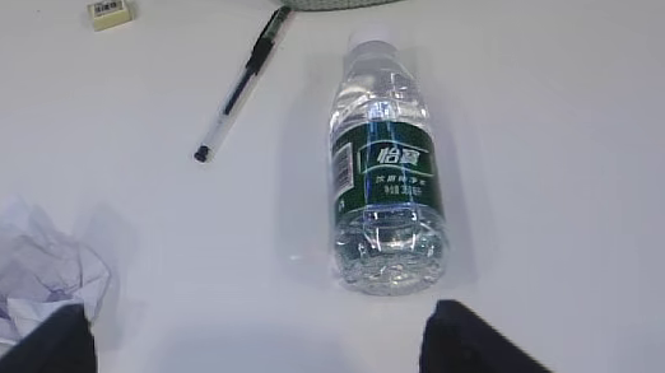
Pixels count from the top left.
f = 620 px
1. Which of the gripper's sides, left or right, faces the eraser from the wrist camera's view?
left
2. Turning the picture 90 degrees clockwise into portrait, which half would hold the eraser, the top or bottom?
top
